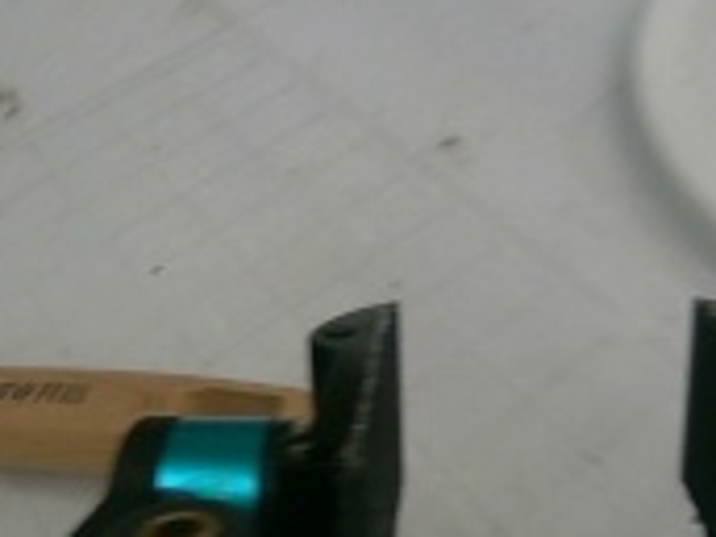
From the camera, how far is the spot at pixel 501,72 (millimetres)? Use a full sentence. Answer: In camera coordinates, the spot at pixel 501,72 has a depth of 270 millimetres.
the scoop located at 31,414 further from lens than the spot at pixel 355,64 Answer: No
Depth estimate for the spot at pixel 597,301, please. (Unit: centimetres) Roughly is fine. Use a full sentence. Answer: From where the picture was taken, the spot at pixel 597,301 is about 20 centimetres away.
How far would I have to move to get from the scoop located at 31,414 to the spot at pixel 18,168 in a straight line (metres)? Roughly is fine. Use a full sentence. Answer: The actual distance between the scoop located at 31,414 and the spot at pixel 18,168 is close to 0.12 metres.
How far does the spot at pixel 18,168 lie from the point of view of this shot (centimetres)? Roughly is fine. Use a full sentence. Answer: The spot at pixel 18,168 is at a depth of 29 centimetres.
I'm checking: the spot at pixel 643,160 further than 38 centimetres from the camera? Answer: No
